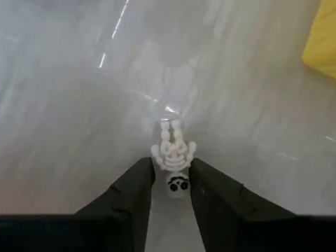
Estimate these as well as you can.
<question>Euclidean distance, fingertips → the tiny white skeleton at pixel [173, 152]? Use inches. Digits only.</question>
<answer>0.6</answer>
